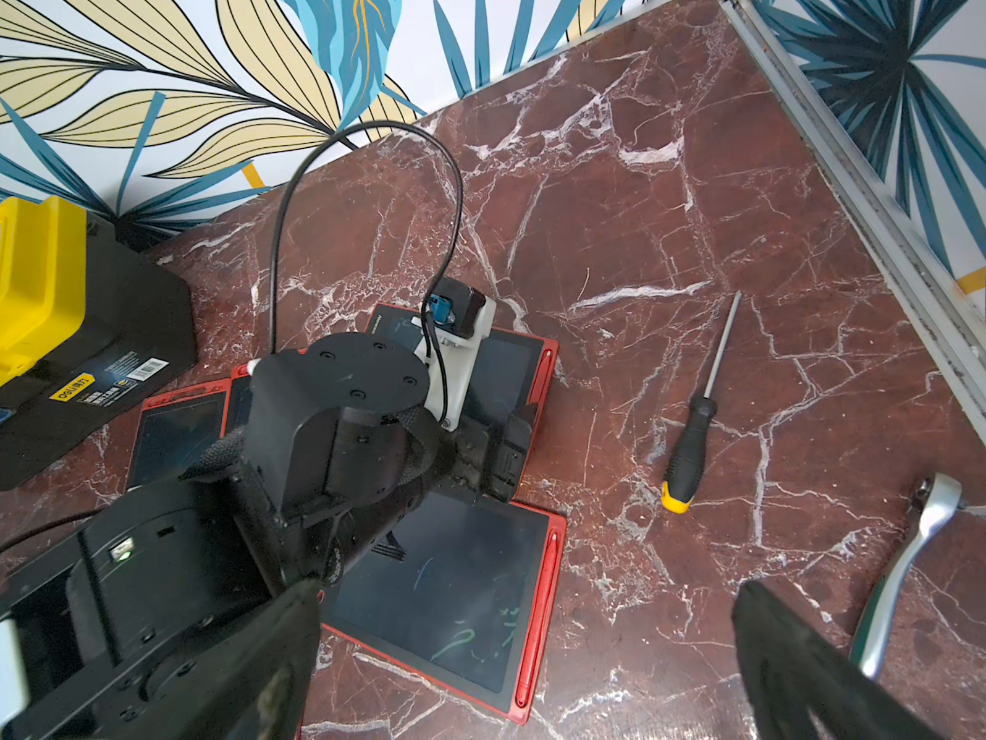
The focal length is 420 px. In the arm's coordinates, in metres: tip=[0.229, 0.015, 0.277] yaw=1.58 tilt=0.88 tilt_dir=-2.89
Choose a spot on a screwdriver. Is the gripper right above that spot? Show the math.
Screwdriver: pixel (687, 459)
Where the gripper would land: (617, 562)
Error right in the picture ≈ 0.061 m
Error up in the picture ≈ 0.069 m
Picture right, in the arm's axes = (cos(yaw), sin(yaw)) = (cos(1.58), sin(1.58)) = (-0.009, 1.000)
Picture up, in the arm's axes = (-sin(yaw), cos(yaw)) = (-1.000, -0.009)
Move = error right × picture right + error up × picture up = 0.061 × (-0.009, 1.000) + 0.069 × (-1.000, -0.009) = (-0.070, 0.060) m
Goal = tip + move = (0.229, 0.015) + (-0.070, 0.060) = (0.159, 0.075) m
Length of the move = √((-0.070)² + 0.060²) = 0.092 m
Lined up (within 0.02 m)? 0.092 ≥ 0.02, so no
